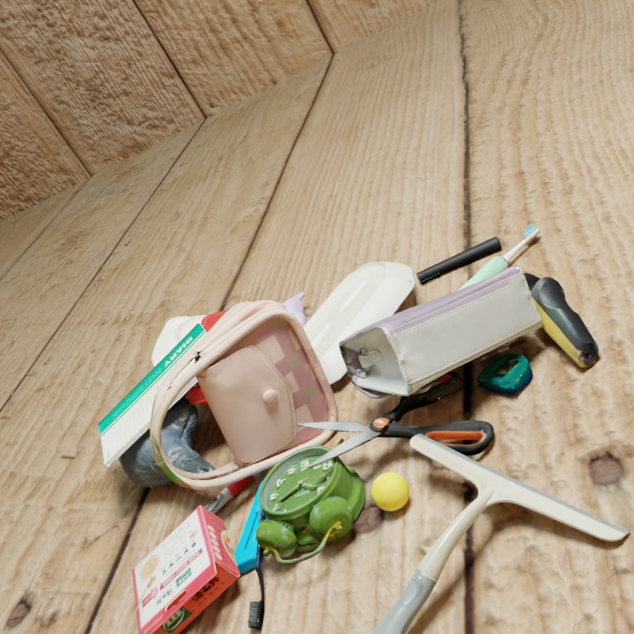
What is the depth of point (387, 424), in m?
0.90
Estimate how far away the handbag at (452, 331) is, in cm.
95.4
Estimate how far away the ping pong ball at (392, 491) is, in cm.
85.6
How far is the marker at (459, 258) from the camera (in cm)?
120.3
